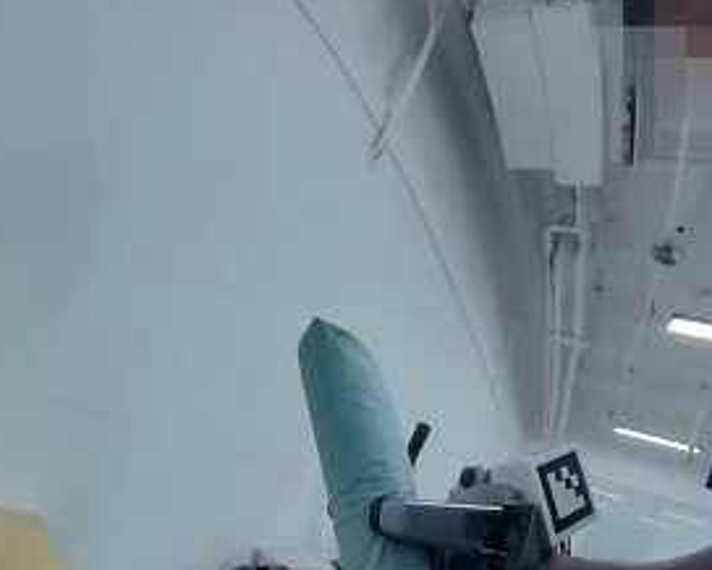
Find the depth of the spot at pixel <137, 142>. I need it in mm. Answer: 684mm.
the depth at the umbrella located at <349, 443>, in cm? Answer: 26.1cm.
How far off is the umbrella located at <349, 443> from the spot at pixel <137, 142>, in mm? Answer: 707mm.
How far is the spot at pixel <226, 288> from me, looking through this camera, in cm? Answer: 88.7cm.
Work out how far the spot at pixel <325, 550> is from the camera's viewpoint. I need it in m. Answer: 1.372m.
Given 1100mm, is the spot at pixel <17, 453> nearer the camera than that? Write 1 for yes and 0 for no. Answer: 1
